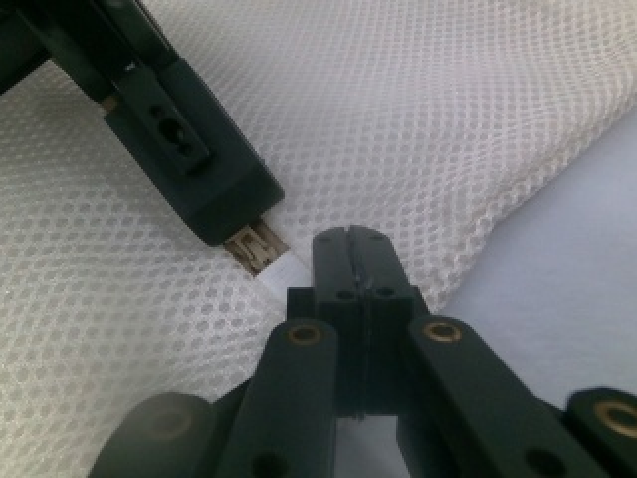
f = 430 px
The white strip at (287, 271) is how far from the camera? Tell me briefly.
The white strip at (287, 271) has a depth from the camera of 9.7 cm.
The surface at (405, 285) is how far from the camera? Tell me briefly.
The surface at (405, 285) has a depth from the camera of 7.6 cm.
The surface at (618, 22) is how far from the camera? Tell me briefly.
The surface at (618, 22) has a depth from the camera of 17.0 cm.
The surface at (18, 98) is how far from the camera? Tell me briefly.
The surface at (18, 98) has a depth from the camera of 13.7 cm.
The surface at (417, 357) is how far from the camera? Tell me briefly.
The surface at (417, 357) has a depth from the camera of 6.5 cm.
